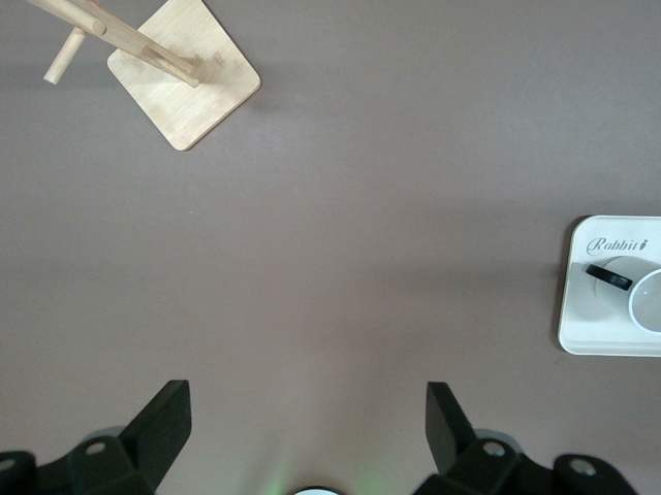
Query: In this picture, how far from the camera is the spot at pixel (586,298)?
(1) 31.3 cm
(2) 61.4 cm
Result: 2
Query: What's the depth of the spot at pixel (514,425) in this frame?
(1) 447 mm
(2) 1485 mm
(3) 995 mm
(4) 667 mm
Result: 4
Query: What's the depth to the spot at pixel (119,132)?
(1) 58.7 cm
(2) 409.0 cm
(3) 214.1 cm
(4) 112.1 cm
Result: 1
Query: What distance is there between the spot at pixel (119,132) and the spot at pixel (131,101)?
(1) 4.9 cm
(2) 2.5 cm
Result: 1
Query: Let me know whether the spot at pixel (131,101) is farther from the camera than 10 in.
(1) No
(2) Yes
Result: 2
